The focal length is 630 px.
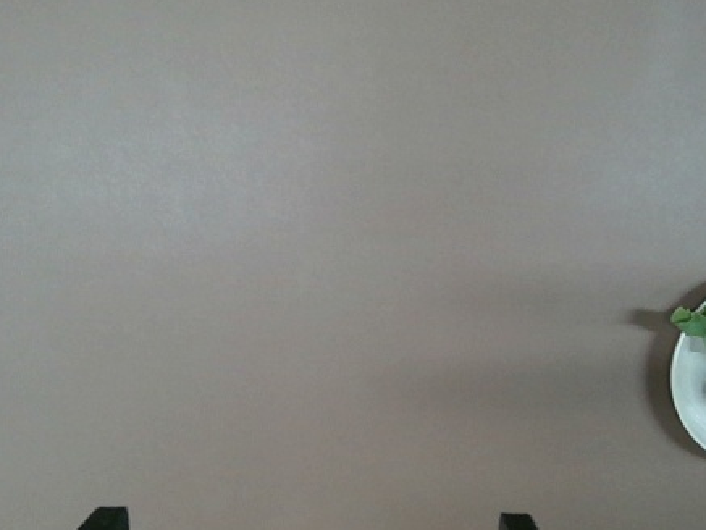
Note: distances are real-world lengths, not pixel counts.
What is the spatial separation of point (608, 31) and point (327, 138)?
0.28 metres

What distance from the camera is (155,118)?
61.0 cm

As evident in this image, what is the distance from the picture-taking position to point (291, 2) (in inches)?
23.62

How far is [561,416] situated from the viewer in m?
0.62

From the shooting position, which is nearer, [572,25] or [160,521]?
[572,25]

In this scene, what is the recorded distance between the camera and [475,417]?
24.62 inches

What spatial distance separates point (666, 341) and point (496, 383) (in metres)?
0.17

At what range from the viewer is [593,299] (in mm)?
615

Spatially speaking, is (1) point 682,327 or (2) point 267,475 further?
(2) point 267,475

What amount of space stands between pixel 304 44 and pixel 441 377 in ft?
1.14

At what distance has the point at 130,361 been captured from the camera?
0.63 meters

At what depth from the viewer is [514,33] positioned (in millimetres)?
599

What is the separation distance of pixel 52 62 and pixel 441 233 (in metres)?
0.41

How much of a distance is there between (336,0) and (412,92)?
0.361ft

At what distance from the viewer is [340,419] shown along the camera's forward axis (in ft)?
2.06

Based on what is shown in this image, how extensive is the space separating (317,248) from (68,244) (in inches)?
9.70

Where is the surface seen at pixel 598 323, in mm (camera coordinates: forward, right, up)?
(616, 243, -59)

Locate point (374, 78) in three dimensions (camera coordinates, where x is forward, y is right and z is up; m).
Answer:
(0.604, 0.020, 0.175)

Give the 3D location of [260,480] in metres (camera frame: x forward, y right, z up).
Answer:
(0.634, -0.095, -0.223)

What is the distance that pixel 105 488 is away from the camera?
0.64 metres
